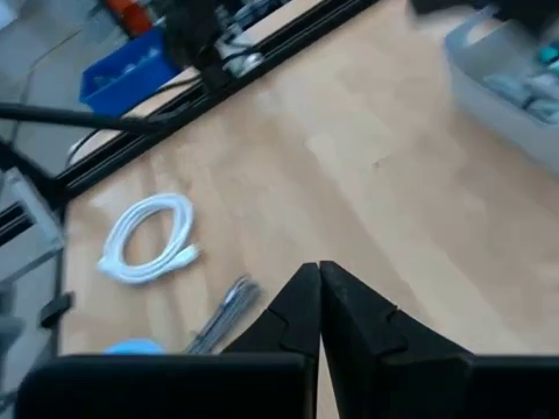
Q1. Of pixel (x=322, y=189) and pixel (x=404, y=212), which lies nearer to the camera?
A1. pixel (x=404, y=212)

Q2. I need to know: is pixel (x=76, y=391) nearer the camera than pixel (x=543, y=207) is? Reply YES or NO.
A2. YES

Q3. How far away does pixel (x=401, y=276) sit from the point where this was shot, in centimetres?
A3. 36.3 centimetres

Q4. Depth comparison between pixel (x=330, y=302) and pixel (x=212, y=154): which is farther?
A4. pixel (x=212, y=154)

Q5. So how far is pixel (x=76, y=391) from pixel (x=212, y=154), in centimetres?
A5. 57.9 centimetres

Q6. Taking depth into account, what's the distance between pixel (x=543, y=207) and pixel (x=330, y=302), in centimetres?
A6. 34.9 centimetres

